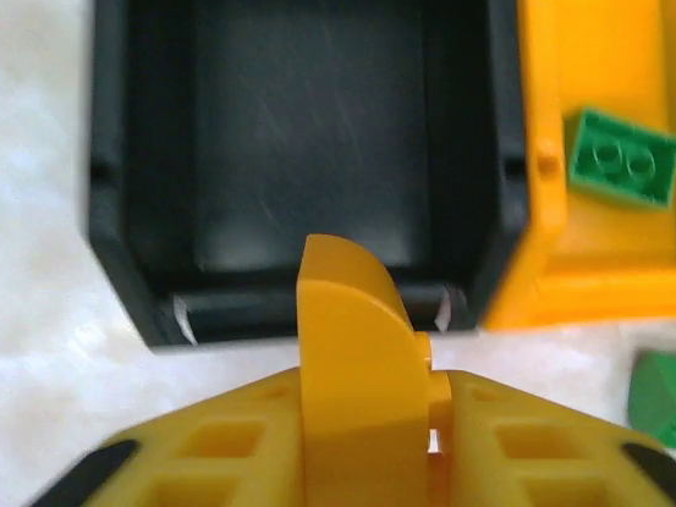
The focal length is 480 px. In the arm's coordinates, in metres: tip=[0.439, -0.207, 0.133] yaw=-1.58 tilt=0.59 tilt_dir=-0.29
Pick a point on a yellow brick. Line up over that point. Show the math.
Yellow brick: at (353, 325)
Spot straight below the gripper: (379, 393)
Error right in the picture ≈ -0.009 m
Error up in the picture ≈ 0.016 m
Picture right, in the arm's axes = (cos(yaw), sin(yaw)) = (cos(-1.58), sin(-1.58)) = (-0.009, -1.000)
Picture up, in the arm's axes = (-sin(yaw), cos(yaw)) = (1.000, -0.009)
Move = error right * picture right + error up * picture up = -0.009 * (-0.009, -1.000) + 0.016 * (1.000, -0.009) = (0.016, 0.009) m
Goal = tip + move = (0.439, -0.207) + (0.016, 0.009) = (0.455, -0.198) m
Distance to move = sqrt(0.016^2 + 0.009^2) = 0.018 m
Already lined up (within 0.02 m)? 0.018 < 0.02, so yes
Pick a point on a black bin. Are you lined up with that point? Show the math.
Black bin: at (116, 165)
Spot straight below the gripper: (379, 393)
Error right in the picture ≈ -0.062 m
Error up in the picture ≈ 0.050 m
Picture right, in the arm's axes = (cos(yaw), sin(yaw)) = (cos(-1.58), sin(-1.58)) = (-0.009, -1.000)
Picture up, in the arm's axes = (-sin(yaw), cos(yaw)) = (1.000, -0.009)
Move = error right * picture right + error up * picture up = -0.062 * (-0.009, -1.000) + 0.050 * (1.000, -0.009) = (0.051, 0.062) m
Goal = tip + move = (0.439, -0.207) + (0.051, 0.062) = (0.490, -0.145) m
Distance to move = sqrt(0.051^2 + 0.062^2) = 0.080 m
Lined up (within 0.02 m)? 0.080 >= 0.02, so no
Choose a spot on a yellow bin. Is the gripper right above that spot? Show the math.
Yellow bin: at (537, 67)
Spot straight below the gripper: (379, 393)
Error right in the picture ≈ 0.051 m
Error up in the picture ≈ 0.082 m
Picture right, in the arm's axes = (cos(yaw), sin(yaw)) = (cos(-1.58), sin(-1.58)) = (-0.009, -1.000)
Picture up, in the arm's axes = (-sin(yaw), cos(yaw)) = (1.000, -0.009)
Move = error right * picture right + error up * picture up = 0.051 * (-0.009, -1.000) + 0.082 * (1.000, -0.009) = (0.082, -0.052) m
Goal = tip + move = (0.439, -0.207) + (0.082, -0.052) = (0.521, -0.259) m
Distance to move = sqrt(0.082^2 + (-0.052)^2) = 0.097 m
Lined up (within 0.02 m)? 0.097 >= 0.02, so no
